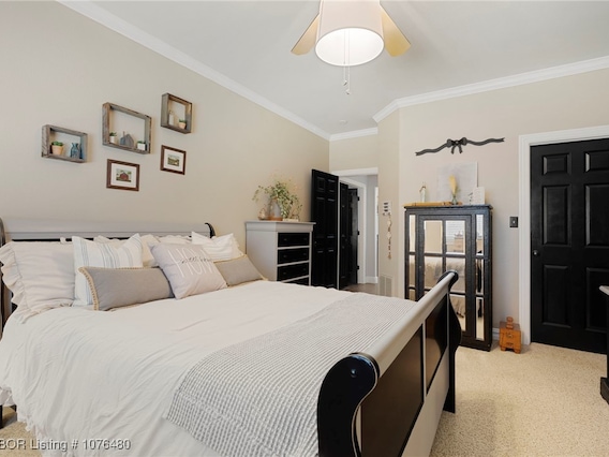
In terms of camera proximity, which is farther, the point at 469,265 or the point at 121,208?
the point at 469,265

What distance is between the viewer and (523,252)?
3.31 m

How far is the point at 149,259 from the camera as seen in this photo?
2.34 m

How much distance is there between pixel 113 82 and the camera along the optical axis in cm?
254

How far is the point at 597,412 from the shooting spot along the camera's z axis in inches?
80.1

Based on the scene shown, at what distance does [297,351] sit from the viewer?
1.16m

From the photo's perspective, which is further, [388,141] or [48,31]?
[388,141]

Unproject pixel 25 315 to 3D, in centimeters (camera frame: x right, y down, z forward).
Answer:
(-143, 45, 167)

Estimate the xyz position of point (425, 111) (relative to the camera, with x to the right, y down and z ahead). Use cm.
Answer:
(146, -142, 389)

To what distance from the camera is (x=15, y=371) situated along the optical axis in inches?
63.5

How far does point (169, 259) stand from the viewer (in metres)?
2.20

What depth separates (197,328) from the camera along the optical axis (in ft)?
4.79

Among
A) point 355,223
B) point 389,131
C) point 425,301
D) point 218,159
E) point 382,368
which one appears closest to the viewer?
point 382,368

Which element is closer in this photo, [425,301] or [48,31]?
[425,301]

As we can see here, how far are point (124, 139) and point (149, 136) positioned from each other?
8.8 inches

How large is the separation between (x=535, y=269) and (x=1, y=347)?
170 inches

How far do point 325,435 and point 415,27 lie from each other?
2.90m

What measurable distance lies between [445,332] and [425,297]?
2.32 feet

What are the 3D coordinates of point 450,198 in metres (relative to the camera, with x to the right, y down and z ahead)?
(1.66, -0.33, 3.66)

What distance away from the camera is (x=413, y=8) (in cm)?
234

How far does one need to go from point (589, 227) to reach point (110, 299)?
4035 mm

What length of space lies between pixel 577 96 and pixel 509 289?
2008 mm

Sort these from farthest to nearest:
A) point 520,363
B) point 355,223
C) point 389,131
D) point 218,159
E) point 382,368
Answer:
point 355,223 → point 389,131 → point 218,159 → point 520,363 → point 382,368
